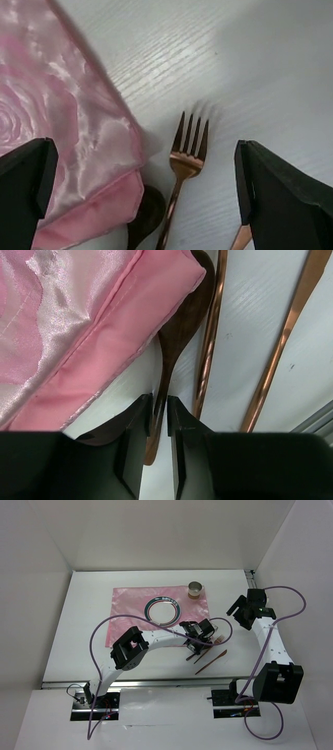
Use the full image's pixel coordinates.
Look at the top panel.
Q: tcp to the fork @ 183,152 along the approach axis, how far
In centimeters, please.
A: 8.2 centimeters
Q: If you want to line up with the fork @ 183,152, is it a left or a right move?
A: right
